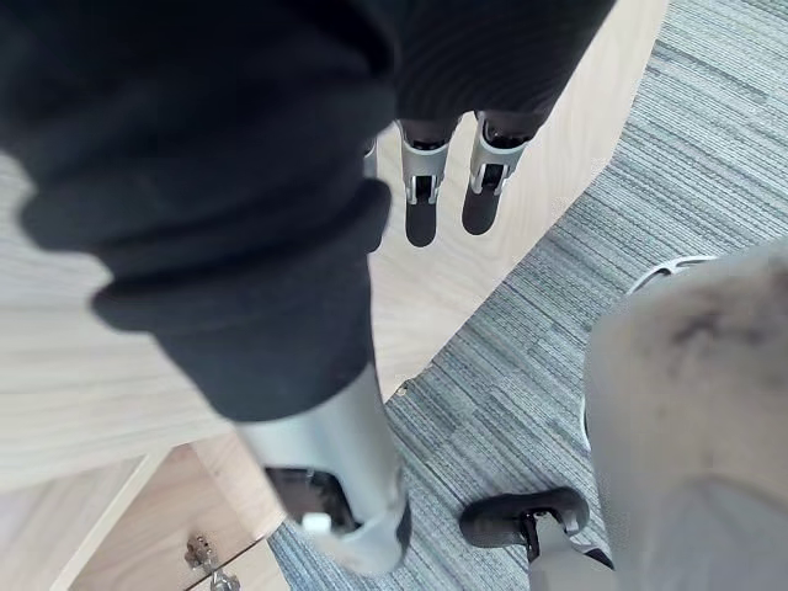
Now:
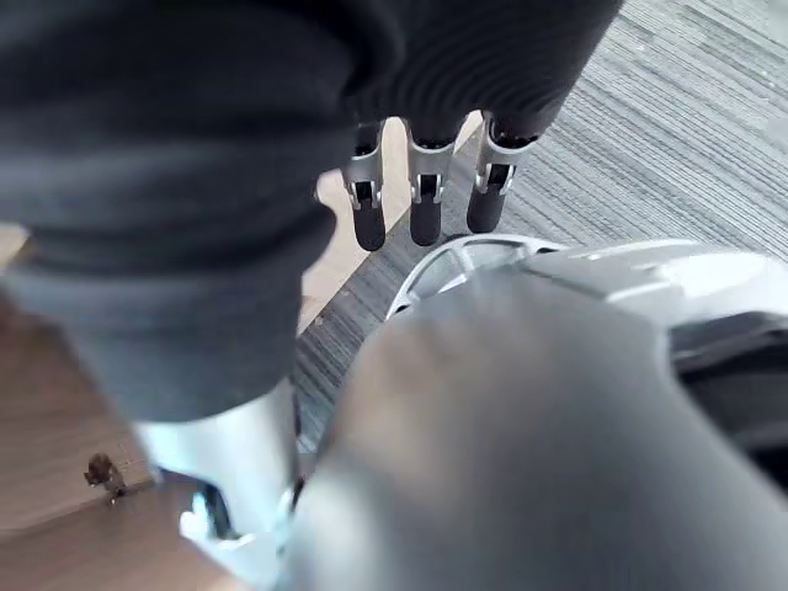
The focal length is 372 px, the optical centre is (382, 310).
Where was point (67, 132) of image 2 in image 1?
on the gripper
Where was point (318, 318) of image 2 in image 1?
[400, 389]
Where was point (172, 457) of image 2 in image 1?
on the gripper
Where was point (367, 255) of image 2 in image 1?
[453, 326]
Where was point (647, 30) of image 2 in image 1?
[766, 96]
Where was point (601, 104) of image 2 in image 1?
[718, 175]
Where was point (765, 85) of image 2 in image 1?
out of view
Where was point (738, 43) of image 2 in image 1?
out of view
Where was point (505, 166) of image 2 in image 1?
on the gripper
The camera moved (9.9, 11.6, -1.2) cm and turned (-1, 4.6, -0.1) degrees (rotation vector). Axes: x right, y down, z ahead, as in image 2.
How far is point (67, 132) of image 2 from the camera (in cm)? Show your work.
In image 1: it moves with the camera, so can't triangulate
Estimated depth ≈ 3.9 cm
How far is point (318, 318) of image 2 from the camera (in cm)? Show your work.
In image 1: (400, 389)
Lens distortion: small
With the camera's turn undone = (400, 389) rotated by (1, -4.6, 0.1) degrees = (370, 382)
Disparity in y = 382 − 318 = 64 px
Pixels from centre = 382 − 310 = 72 px
Depth = (focal length × move down − pixels from centre × move ahead) / disparity = (372 × 11.6 − 72 × (-1.2)) / 64 = (4315.2 − (-86.4)) / 64 = 4401.6 / 64 = 68.8 cm
